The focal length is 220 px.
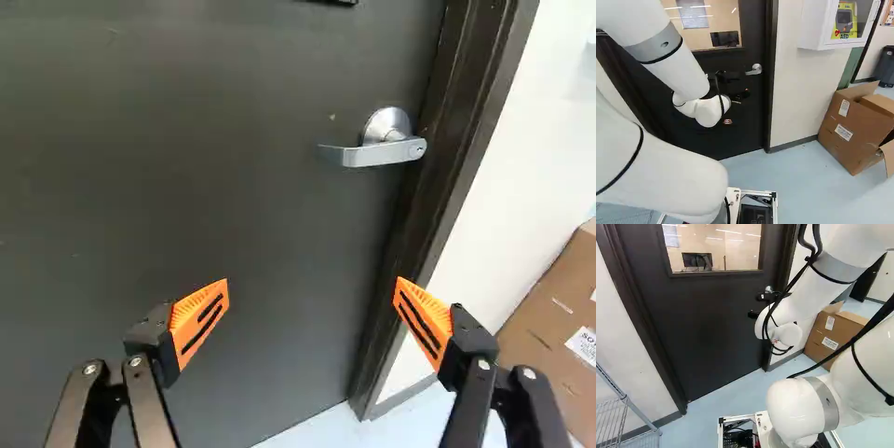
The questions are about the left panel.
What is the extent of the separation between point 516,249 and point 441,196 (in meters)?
0.445

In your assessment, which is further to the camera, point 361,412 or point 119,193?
point 361,412

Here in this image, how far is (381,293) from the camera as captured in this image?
1.777ft

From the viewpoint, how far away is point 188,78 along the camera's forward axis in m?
0.228

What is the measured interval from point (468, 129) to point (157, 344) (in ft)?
1.307

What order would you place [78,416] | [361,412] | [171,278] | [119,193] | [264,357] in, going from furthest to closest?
[361,412] → [264,357] → [171,278] → [119,193] → [78,416]

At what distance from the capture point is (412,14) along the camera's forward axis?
272 millimetres

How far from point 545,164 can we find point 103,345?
0.888m

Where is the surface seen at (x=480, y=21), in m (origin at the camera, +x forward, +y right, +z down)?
(0.251, 0.206, -0.250)

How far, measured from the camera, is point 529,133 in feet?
1.200

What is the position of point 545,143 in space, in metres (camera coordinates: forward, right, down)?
(0.397, 0.447, -0.168)

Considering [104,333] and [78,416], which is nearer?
[78,416]

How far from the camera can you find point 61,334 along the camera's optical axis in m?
0.322

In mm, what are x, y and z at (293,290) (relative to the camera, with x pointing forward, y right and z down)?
(450, -24, 116)

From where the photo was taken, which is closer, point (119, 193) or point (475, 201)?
point (119, 193)

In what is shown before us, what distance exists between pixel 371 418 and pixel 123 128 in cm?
111.3

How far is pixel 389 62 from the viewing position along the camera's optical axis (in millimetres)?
292

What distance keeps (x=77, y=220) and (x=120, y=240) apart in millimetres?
48

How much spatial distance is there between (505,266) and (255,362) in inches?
28.80

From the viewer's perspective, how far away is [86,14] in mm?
178

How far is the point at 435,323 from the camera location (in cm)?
12.5

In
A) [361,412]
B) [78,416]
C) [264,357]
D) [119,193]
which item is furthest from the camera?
[361,412]

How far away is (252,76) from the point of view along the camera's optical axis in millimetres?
246
